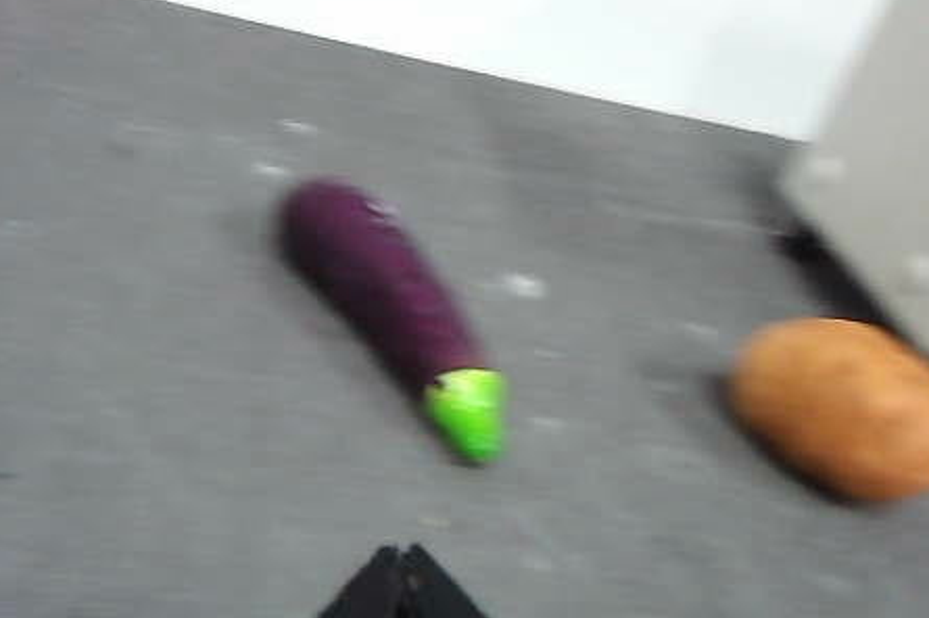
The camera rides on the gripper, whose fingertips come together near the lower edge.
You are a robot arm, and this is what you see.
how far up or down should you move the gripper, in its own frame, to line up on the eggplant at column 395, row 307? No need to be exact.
1 in down
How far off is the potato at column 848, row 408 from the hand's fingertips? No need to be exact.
approx. 12 in
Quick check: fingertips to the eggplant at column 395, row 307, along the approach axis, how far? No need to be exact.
approx. 10 in
